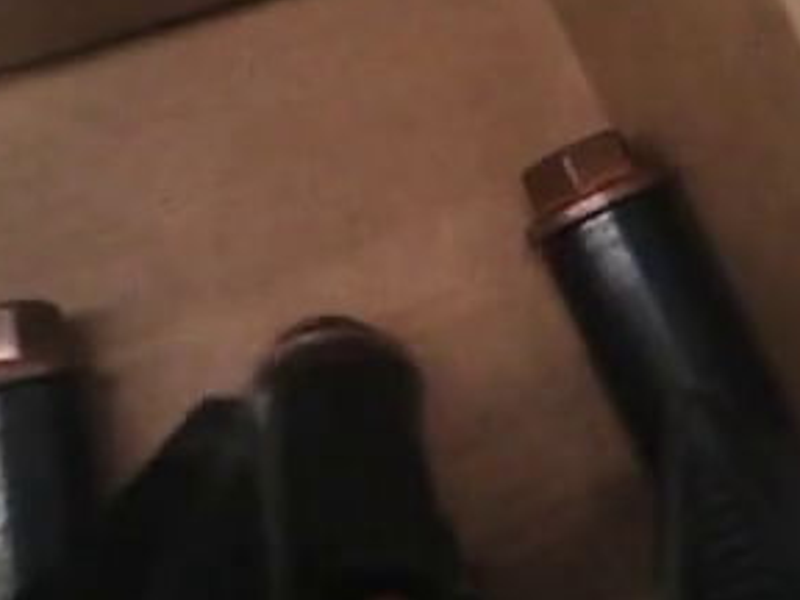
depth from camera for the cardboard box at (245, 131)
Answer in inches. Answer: 7.2
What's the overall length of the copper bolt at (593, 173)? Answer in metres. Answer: 0.015
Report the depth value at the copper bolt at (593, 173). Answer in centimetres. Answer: 17.8
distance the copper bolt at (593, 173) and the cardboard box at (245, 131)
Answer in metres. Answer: 0.047
